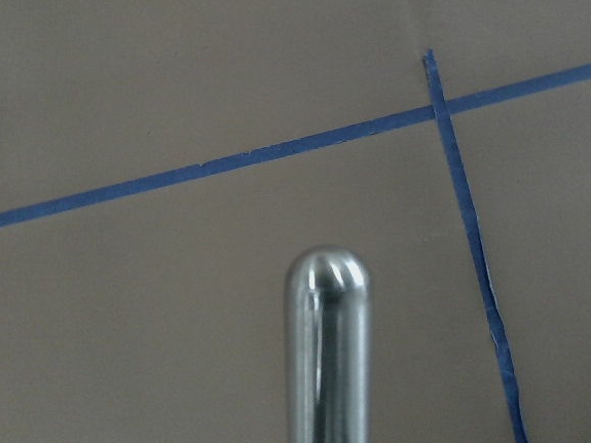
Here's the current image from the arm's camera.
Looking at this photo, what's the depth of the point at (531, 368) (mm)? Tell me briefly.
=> The camera is separated from the point at (531, 368) by 317 millimeters.
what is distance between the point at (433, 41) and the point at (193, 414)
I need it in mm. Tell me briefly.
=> From the point at (433, 41) to the point at (193, 414) it is 299 millimeters.
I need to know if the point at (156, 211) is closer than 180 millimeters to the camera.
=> no
